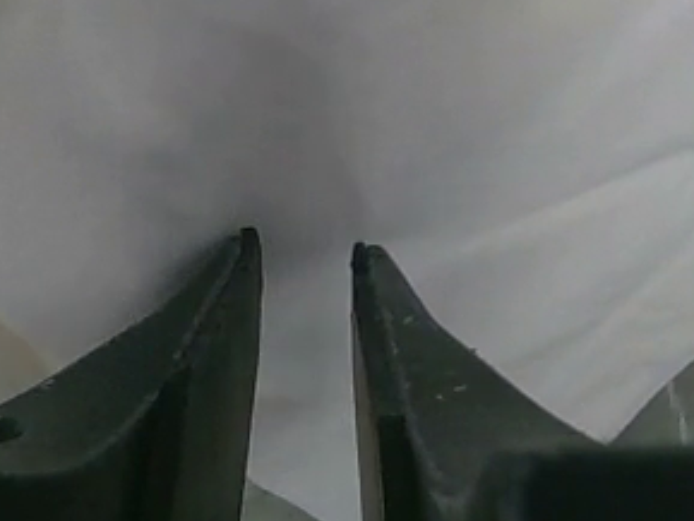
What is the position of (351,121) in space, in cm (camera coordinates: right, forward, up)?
(0.1, 15.0, 2.3)

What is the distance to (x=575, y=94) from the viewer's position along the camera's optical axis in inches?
6.11

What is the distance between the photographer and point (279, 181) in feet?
0.507

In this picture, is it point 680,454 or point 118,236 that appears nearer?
point 680,454

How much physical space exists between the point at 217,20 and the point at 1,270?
0.053 m

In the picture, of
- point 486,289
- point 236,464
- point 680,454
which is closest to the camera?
point 680,454

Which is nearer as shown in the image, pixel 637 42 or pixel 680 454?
pixel 680 454

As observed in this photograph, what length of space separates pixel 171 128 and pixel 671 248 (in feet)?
0.322

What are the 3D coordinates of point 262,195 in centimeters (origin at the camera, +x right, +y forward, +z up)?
(-1.4, 15.5, 1.1)

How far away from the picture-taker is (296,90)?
0.146m

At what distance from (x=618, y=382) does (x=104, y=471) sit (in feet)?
0.501

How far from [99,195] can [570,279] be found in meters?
0.087

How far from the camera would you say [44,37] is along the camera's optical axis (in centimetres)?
13.4

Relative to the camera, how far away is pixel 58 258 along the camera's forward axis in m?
0.150

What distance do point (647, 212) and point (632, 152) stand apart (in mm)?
15

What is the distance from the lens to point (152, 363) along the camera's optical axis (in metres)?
0.095

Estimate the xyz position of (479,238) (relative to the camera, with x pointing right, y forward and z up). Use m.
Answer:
(0.024, 0.170, 0.004)

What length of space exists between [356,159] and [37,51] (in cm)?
5.3

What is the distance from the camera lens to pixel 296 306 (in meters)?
0.168

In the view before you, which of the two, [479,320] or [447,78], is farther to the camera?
[479,320]

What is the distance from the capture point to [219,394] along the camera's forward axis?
0.095 metres

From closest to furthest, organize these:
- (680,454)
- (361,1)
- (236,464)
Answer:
(680,454), (236,464), (361,1)

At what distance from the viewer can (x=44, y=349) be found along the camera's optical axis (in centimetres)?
15.8
